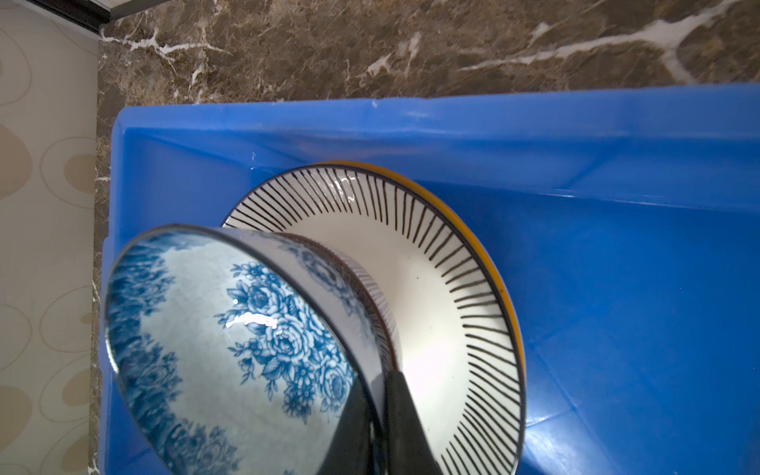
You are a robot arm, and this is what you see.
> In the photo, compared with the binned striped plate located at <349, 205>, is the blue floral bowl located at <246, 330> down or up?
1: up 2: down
2
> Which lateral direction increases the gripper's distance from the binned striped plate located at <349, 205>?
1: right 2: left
1
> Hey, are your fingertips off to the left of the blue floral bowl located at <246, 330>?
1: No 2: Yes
1
